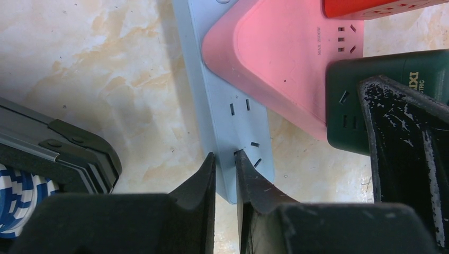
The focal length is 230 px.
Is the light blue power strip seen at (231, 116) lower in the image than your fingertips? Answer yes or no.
No
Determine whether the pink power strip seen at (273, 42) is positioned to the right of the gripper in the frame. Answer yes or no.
Yes
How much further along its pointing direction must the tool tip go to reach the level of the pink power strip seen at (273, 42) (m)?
0.03 meters
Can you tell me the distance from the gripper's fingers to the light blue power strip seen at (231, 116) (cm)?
3 centimeters
